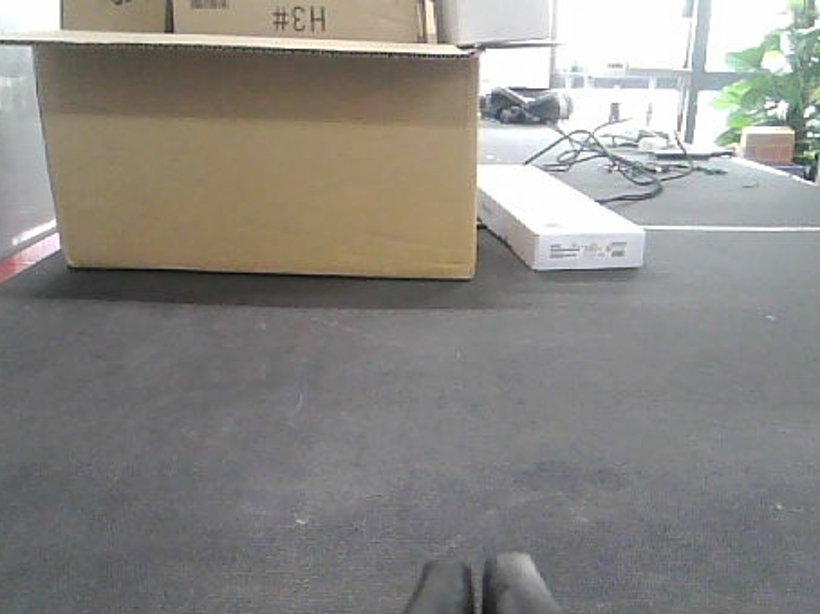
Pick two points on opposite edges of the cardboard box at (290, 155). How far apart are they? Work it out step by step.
True size ≈ 44.8 cm
Opposite edges: (48, 148), (475, 161)
Size in pixels = sqrt((475 - 48)^2 + (161 - 148)^2) = 427 px
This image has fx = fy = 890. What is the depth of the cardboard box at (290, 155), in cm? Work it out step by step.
Distance = focal length * true size / size in pixels = 890 * 44.8 / 427 = 93.4 cm
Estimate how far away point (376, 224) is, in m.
0.99
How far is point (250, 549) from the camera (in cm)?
47.1
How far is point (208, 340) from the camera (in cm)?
79.5
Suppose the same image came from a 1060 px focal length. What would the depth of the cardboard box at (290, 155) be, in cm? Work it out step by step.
Distance = focal length * true size / size in pixels = 1060 * 44.8 / 427 = 111.2 cm
